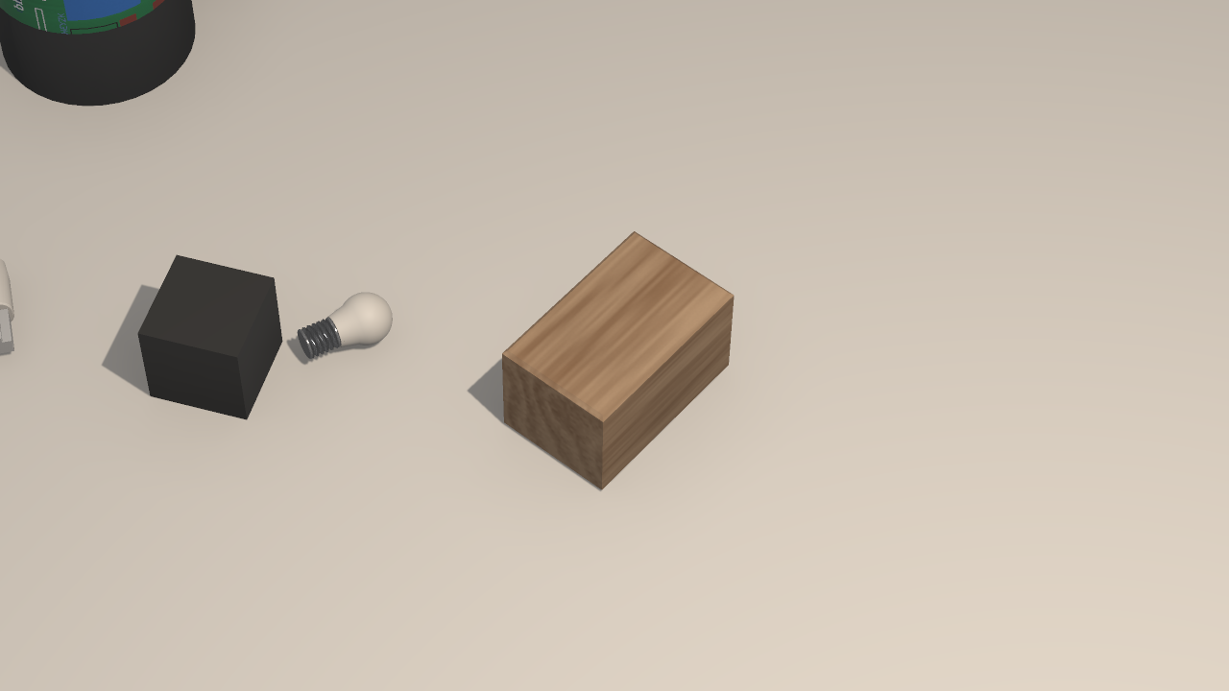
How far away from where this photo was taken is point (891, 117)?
1.079 meters

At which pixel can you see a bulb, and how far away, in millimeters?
(349, 325), 994 millimeters

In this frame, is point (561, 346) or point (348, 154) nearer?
point (561, 346)

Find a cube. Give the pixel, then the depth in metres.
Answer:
(210, 337), 0.963 metres

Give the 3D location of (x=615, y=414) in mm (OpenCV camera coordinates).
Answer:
(0, 23, 942)

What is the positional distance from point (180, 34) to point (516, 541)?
0.859ft

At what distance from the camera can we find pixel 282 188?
1053 millimetres

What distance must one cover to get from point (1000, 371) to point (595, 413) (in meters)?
0.160

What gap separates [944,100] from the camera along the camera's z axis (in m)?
1.085

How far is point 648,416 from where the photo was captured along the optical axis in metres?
0.967

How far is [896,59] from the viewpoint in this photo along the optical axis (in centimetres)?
109.8

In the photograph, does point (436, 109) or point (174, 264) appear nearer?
point (174, 264)

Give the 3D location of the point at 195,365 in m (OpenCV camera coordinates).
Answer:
(-0.146, 0.007, 0.969)

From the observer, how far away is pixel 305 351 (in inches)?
39.26

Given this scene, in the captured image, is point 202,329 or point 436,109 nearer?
point 202,329

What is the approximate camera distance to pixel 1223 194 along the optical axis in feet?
3.469

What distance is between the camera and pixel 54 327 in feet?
3.316

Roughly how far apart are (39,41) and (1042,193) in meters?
0.384

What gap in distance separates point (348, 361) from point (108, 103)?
15.9 centimetres
